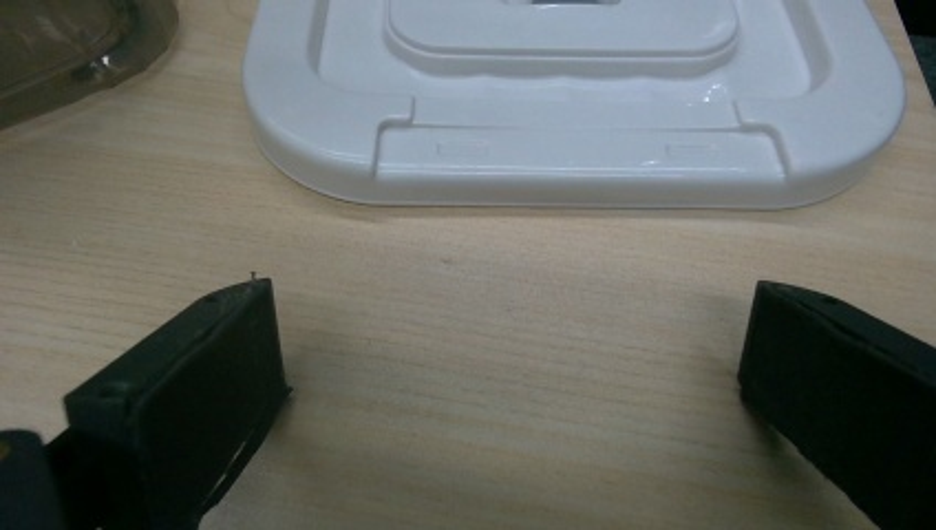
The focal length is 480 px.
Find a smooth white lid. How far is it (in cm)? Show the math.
Position in the image: (575, 122)
Edge pixels: (250, 104), (903, 104)
Size in pixels = 903 - 250 = 653 px
Actual size ≈ 15.5 cm
Depth = focal length * actual size / size in pixels = 480 * 15.5 / 653 = 11.4 cm
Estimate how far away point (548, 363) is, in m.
0.10
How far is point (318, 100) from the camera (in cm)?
11.3
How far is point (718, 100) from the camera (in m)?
0.12
